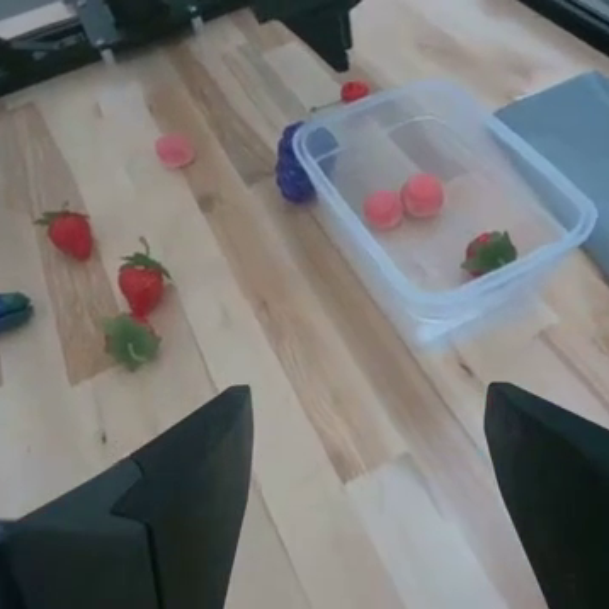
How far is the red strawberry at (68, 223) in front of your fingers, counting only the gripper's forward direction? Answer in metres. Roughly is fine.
About 0.33 m
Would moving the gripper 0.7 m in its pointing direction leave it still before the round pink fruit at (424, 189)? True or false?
False
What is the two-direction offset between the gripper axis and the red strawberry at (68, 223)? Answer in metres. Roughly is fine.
Left 0.21 m; down 0.03 m
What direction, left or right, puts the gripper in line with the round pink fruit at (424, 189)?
Right
